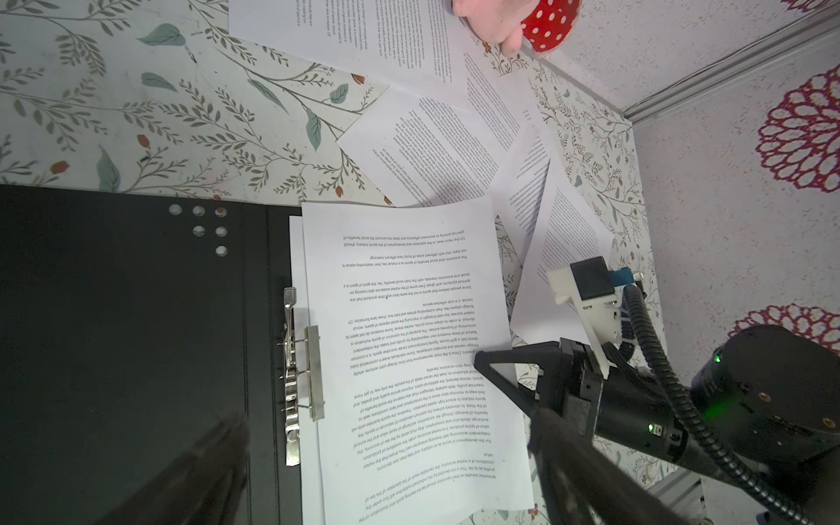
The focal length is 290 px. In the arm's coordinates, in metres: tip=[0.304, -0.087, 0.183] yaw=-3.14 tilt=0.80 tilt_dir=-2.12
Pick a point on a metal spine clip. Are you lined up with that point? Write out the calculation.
Metal spine clip: at (295, 372)
Going straight down, the gripper lands at: (291, 364)
Error right in the image ≈ 0.004 m
Error up in the image ≈ -0.006 m
Image right, in the arm's axes = (cos(yaw), sin(yaw)) = (cos(-3.14), sin(-3.14)) = (-1.000, -0.002)
Image up, in the arm's axes = (-sin(yaw), cos(yaw)) = (0.002, -1.000)
Move = error right × image right + error up × image up = 0.004 × (-1.000, -0.002) + (-0.006) × (0.002, -1.000) = (-0.004, 0.006) m
New position = tip + move = (0.304, -0.087) + (-0.004, 0.006) = (0.300, -0.081) m
Length of the move = √((-0.004)² + 0.006²) = 0.007 m
Lined up (within 0.02 m)? 0.007 < 0.02, so yes
